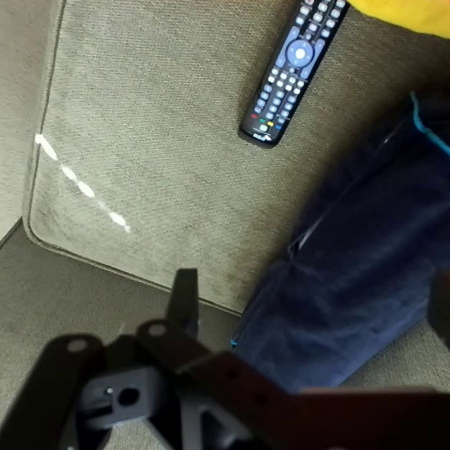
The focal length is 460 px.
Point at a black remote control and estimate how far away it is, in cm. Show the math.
Location: (281, 89)
Endpoints: (273, 58), (312, 78)
Apparent size = √((312 - 273)² + (78 - 58)²) = 44 px
True size ≈ 4.6 cm
Distance = focal length · true size / apparent size = 460 · 4.6 / 44 = 48.1 cm
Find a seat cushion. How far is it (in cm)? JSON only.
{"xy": [158, 196], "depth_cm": 60.3}
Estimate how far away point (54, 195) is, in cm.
62.9
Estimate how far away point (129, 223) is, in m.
0.638
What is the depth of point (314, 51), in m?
0.461
